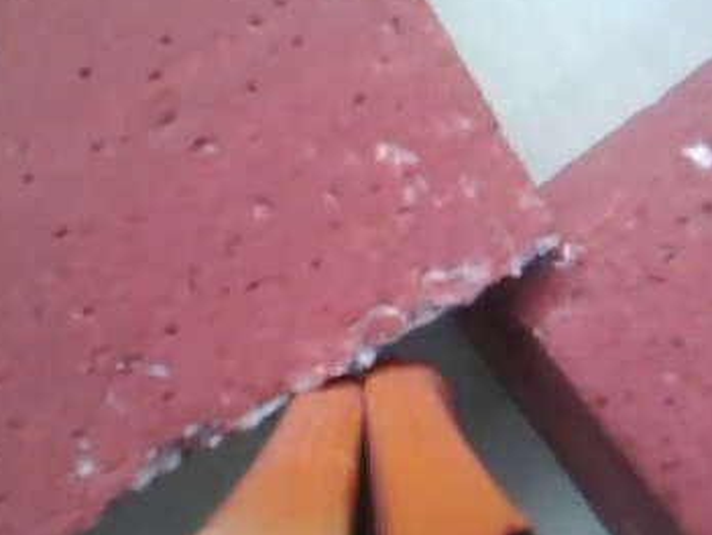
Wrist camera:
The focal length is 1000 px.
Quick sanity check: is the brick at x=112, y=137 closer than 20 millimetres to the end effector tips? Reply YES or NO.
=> NO.
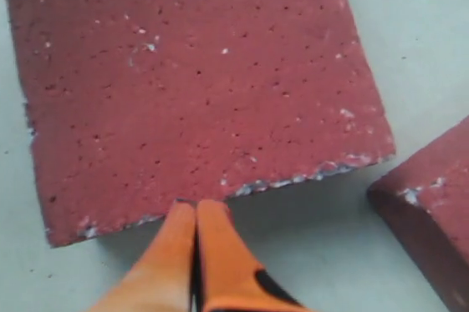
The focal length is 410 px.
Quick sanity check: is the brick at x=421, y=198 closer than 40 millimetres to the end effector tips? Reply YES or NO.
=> NO.
